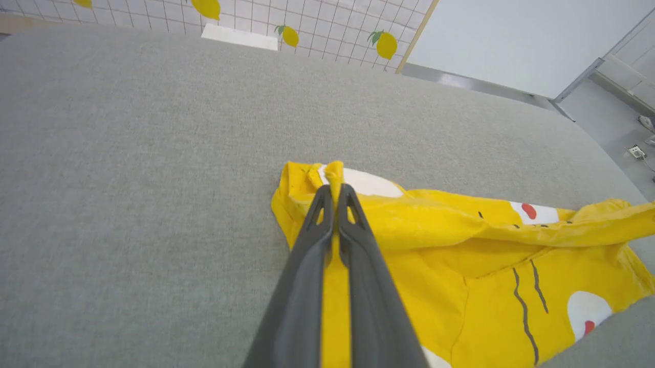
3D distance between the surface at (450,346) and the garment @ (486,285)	0.070 meters
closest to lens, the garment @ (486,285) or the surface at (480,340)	The surface at (480,340)
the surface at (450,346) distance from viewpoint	0.181 meters
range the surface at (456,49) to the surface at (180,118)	1.268 meters
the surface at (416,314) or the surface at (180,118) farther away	The surface at (180,118)
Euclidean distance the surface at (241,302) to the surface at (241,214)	0.065 meters
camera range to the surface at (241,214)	0.199 meters
